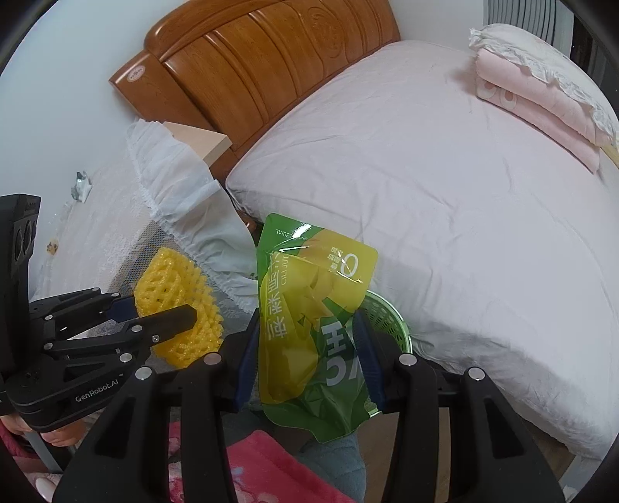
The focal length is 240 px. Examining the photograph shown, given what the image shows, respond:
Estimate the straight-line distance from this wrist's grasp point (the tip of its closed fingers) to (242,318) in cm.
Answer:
33.9

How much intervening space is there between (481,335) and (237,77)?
0.917 metres

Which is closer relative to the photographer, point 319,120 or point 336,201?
point 336,201

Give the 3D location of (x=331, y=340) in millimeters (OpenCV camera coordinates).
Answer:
(11, 41, 108)

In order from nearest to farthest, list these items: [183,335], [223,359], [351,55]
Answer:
1. [223,359]
2. [183,335]
3. [351,55]

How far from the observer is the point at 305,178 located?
614 mm

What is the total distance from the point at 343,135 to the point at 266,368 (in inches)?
27.13

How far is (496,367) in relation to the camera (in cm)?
35.4

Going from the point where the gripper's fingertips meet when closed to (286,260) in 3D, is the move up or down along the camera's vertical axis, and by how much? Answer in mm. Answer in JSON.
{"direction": "up", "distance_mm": 34}

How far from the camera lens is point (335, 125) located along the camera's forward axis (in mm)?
675

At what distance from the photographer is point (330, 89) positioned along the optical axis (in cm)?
77.9

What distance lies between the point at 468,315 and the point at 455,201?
270 millimetres

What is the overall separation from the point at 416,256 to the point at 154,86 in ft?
2.622

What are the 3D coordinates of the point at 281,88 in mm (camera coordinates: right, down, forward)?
(-96, -585, 689)

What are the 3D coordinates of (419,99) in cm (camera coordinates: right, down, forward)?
(39.7, -55.6, 65.2)

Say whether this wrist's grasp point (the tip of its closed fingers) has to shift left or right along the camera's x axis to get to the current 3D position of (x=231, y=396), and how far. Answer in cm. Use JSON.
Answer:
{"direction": "left", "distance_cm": 2.6}

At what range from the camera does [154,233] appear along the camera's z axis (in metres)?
0.252

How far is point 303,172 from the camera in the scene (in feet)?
2.047

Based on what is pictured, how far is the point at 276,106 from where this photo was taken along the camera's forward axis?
2.366ft

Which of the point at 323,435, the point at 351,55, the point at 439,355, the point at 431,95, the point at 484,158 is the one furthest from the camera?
the point at 351,55

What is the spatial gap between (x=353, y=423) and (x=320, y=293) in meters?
0.076

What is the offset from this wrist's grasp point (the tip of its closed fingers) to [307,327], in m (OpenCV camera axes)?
(-0.001, -0.003, -0.023)

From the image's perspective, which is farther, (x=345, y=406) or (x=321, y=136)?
(x=321, y=136)

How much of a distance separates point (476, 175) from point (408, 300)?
39.0 cm

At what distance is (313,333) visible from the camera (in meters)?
0.106

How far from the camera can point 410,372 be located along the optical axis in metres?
0.067

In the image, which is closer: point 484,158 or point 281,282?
point 281,282
